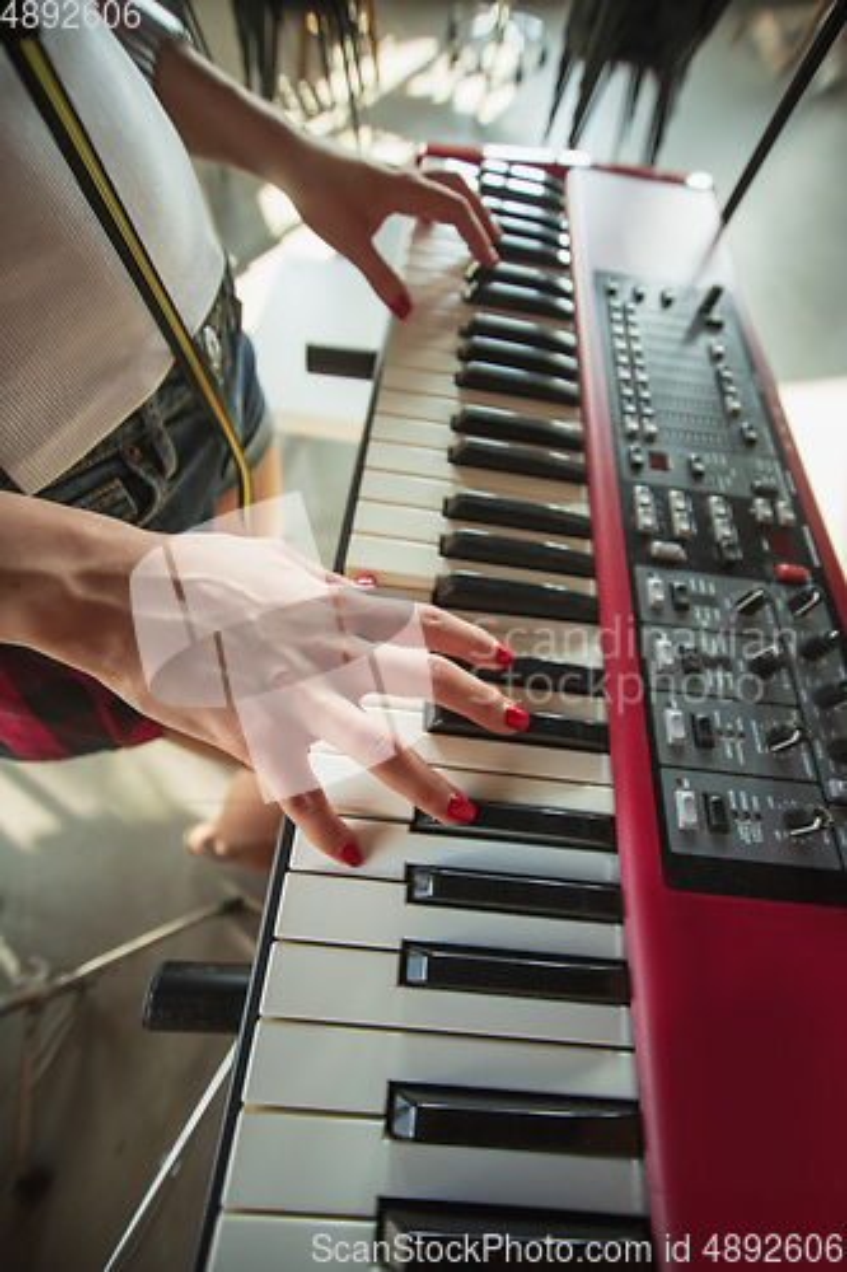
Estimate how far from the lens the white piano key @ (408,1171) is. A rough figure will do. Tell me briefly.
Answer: 25 centimetres from the camera.
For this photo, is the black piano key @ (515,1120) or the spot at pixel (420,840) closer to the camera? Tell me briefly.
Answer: Closer: the black piano key @ (515,1120)
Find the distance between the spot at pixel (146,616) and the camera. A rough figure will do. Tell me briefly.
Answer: Depth: 28 centimetres.
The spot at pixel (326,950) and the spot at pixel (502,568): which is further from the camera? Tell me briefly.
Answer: The spot at pixel (502,568), by depth.
